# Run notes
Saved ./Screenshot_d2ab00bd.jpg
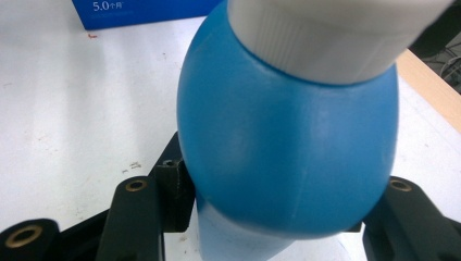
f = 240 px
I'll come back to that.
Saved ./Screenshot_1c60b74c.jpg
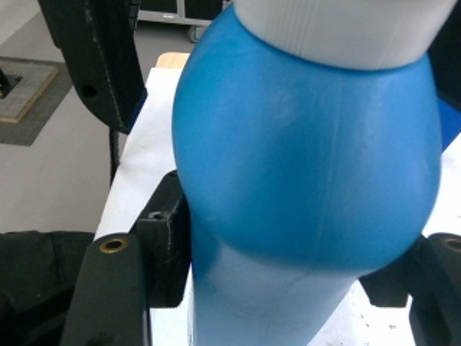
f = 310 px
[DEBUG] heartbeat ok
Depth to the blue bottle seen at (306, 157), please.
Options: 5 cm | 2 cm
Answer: 5 cm
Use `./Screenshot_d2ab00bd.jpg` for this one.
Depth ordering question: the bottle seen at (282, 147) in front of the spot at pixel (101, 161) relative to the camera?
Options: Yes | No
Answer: Yes
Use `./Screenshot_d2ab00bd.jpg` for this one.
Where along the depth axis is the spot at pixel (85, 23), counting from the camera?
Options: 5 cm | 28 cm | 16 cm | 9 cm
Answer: 28 cm
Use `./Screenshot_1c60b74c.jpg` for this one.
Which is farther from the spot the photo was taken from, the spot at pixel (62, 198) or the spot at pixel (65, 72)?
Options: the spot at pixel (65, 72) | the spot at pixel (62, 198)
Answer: the spot at pixel (65, 72)
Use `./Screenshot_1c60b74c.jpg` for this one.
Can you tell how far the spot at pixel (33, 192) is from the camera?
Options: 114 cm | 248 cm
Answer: 114 cm
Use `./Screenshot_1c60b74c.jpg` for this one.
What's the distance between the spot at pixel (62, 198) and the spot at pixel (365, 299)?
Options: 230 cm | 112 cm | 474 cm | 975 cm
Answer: 112 cm
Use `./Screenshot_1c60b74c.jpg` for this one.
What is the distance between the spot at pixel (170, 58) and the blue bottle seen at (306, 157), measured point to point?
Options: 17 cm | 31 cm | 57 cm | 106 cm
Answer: 57 cm
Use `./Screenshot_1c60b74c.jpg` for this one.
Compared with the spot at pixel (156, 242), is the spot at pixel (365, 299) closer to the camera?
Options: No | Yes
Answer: No
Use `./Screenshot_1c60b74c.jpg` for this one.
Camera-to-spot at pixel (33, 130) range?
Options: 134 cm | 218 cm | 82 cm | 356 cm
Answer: 134 cm
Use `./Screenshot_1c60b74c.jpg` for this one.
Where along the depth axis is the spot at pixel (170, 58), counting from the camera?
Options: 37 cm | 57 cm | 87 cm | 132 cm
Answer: 57 cm
